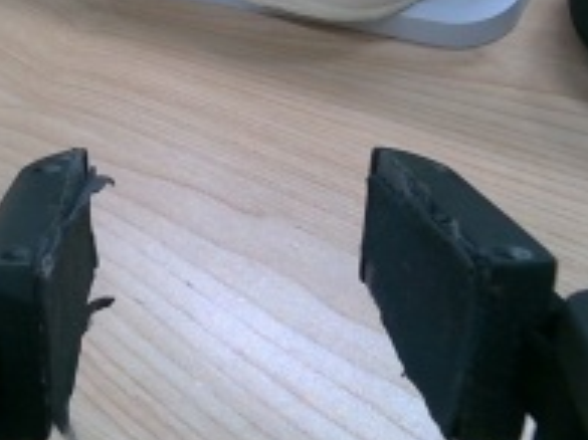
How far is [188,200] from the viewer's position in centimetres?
23.7

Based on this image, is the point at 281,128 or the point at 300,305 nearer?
the point at 300,305

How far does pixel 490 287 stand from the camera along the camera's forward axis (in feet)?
0.251

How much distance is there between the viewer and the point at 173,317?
0.213 meters

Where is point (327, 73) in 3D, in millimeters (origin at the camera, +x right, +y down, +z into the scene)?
(12, -57, 259)

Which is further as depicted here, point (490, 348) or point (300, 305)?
point (300, 305)

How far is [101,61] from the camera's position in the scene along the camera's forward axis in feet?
0.938

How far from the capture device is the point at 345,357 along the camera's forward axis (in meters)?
0.199

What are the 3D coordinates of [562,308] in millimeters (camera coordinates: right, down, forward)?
(28, 9, 77)

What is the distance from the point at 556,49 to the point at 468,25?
3.1 centimetres

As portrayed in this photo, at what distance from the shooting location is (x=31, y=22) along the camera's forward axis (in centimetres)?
31.3

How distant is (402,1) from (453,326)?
19.0 centimetres

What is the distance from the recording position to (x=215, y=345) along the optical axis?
0.676 feet

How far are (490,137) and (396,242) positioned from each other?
0.148 m

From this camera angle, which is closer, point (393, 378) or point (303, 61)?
point (393, 378)

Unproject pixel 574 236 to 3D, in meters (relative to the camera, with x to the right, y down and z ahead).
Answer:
(0.080, 0.004, 0.209)

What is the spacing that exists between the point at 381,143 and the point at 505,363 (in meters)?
0.163

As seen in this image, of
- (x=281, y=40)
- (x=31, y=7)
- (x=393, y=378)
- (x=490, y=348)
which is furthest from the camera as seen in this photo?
(x=31, y=7)

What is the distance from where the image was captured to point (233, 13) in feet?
0.945

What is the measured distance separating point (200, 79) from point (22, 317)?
213 mm

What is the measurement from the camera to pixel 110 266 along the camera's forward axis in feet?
0.743

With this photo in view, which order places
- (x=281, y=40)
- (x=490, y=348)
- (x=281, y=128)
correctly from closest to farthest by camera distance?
(x=490, y=348)
(x=281, y=128)
(x=281, y=40)

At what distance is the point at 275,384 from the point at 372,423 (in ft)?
0.093
